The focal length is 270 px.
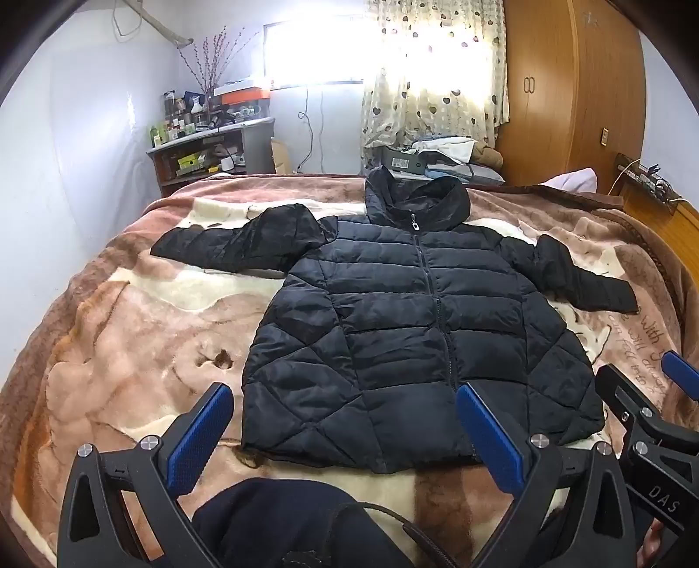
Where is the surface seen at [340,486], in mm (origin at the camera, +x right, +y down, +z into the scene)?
(-6, 189, 236)

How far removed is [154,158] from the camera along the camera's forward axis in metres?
1.197

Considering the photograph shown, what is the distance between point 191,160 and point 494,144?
1.901 metres

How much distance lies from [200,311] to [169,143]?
1457 mm

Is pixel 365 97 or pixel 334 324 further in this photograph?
pixel 365 97

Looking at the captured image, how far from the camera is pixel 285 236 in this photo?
49.4cm

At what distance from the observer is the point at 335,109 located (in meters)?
1.387

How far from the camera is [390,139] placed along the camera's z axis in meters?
1.385

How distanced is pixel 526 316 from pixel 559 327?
0.069 metres

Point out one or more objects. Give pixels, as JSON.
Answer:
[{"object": "curtained window", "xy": [313, 52]}]

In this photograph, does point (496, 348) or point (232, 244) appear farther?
point (232, 244)

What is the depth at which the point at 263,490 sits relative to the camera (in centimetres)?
16.2

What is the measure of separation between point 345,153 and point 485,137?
3.069 feet

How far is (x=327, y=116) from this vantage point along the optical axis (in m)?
1.417

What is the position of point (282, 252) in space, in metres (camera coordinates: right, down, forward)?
(-0.118, -0.096, 0.479)

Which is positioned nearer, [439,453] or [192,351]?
[439,453]

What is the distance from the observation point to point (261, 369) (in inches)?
11.85

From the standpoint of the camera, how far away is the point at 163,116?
3.767 feet
